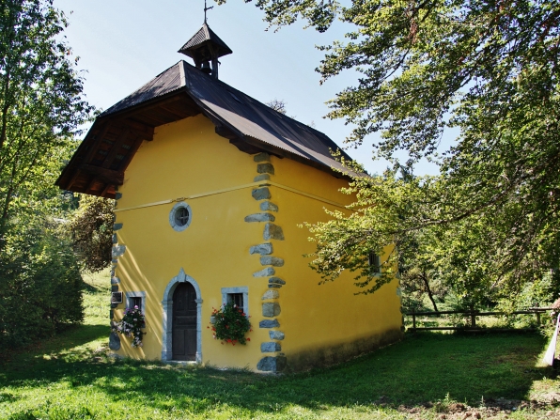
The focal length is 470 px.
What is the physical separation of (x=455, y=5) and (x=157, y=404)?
20.1 feet

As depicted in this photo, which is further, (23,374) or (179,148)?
(179,148)

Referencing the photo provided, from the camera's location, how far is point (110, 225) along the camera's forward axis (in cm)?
1684

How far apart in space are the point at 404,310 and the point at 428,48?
1222 cm

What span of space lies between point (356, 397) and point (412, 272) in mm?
11495

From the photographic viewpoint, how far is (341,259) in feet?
22.9

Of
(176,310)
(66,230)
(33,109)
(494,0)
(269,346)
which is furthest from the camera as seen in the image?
(66,230)

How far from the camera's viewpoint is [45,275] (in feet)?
37.7

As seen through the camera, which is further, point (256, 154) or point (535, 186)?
point (256, 154)

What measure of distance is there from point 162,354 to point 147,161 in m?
4.45

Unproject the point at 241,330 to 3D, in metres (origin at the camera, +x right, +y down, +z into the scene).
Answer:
(-0.69, 2.18, 8.56)

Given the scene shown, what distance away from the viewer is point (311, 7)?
6.38m

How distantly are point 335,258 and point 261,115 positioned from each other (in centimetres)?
634

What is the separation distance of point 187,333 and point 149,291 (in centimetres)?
134

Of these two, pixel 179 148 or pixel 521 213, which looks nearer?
pixel 521 213

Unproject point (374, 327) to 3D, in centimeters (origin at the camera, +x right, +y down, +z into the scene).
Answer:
(238, 297, 1212)

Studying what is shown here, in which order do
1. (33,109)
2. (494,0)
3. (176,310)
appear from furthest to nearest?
(33,109)
(176,310)
(494,0)

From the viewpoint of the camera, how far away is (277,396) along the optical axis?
681cm

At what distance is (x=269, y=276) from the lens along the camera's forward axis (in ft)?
28.4

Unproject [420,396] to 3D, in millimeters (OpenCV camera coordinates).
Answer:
(1966, 2624, 6741)

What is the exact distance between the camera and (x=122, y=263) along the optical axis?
11.0 meters

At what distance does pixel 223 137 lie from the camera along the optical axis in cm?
979

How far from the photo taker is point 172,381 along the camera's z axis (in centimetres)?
766
